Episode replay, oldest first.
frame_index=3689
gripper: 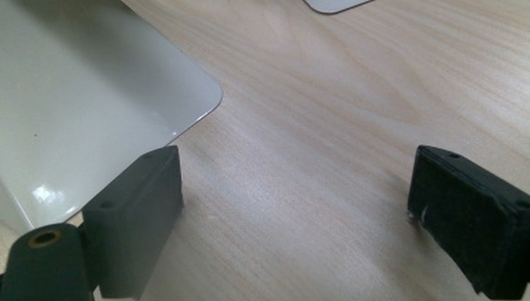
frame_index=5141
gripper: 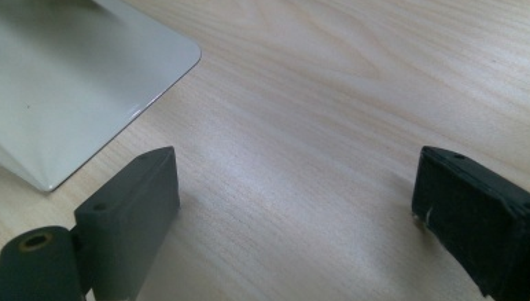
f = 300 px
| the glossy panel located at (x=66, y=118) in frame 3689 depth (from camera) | 12.1 cm |
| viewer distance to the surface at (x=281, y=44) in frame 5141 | 13.9 cm |
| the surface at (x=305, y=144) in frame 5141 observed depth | 11.4 cm |
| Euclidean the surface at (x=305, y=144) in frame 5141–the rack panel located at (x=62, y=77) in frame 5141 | 11.0 cm |
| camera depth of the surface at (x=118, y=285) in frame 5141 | 6.4 cm |
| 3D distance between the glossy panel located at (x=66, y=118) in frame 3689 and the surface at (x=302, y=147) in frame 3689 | 9.6 cm |
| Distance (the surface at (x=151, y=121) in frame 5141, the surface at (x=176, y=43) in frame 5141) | 4.4 cm |
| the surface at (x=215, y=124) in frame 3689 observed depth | 11.9 cm |
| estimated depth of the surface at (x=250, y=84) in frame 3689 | 12.8 cm |
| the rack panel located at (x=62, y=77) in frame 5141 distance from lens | 13.1 cm |
